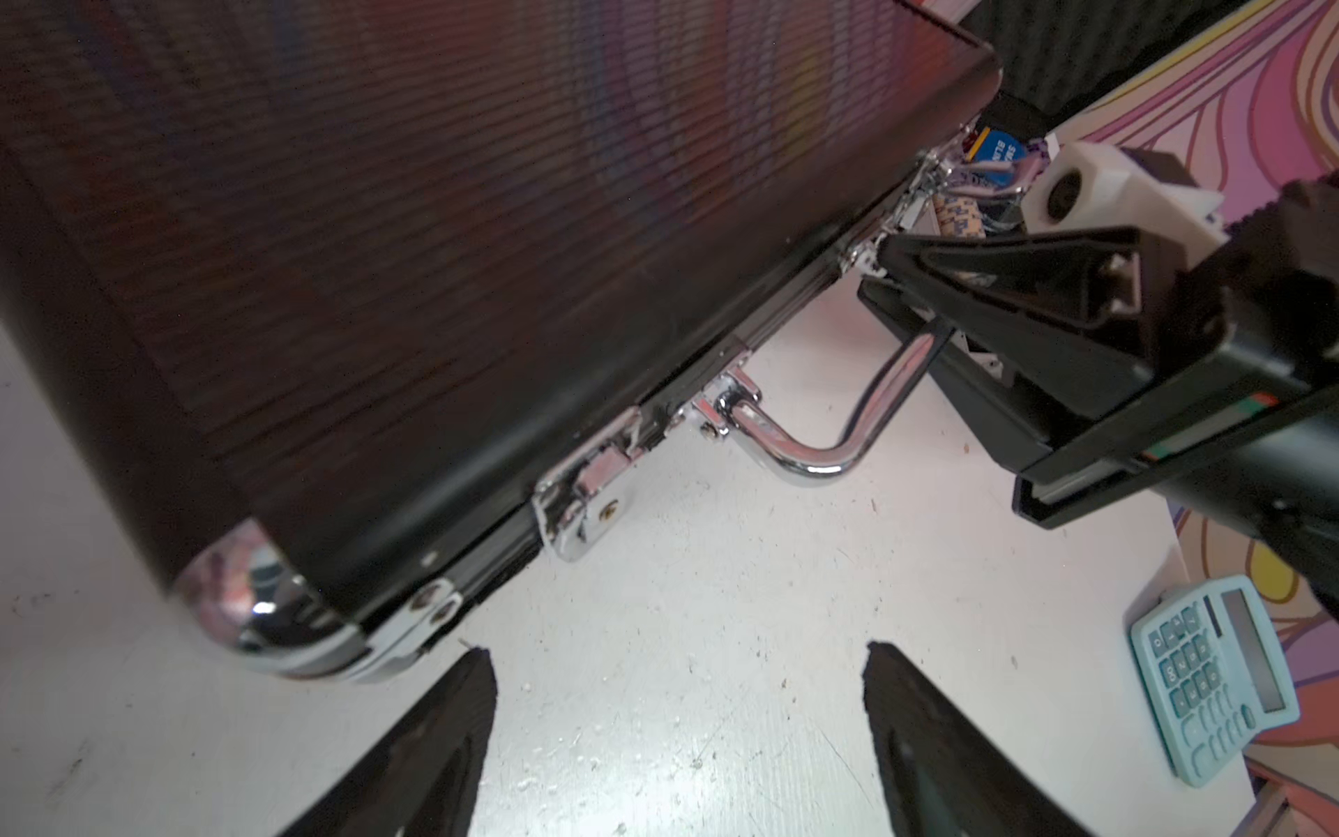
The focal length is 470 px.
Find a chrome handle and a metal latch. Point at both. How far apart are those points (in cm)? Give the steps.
Chrome handle: at (727, 402), depth ≈ 12.4 cm
Metal latch: at (583, 492), depth ≈ 9.7 cm
Gap across the image ≈ 3.8 cm
Depth gap = 12.4 − 9.7 = 2.7 cm
Distance = √(gap across the image² + depth gap²) = √(3.8² + 2.7²) = 4.7 cm
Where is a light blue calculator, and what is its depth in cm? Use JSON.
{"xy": [1206, 640], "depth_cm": 39.3}
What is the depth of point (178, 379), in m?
0.070
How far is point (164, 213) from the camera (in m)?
0.079
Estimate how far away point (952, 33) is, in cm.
21.8
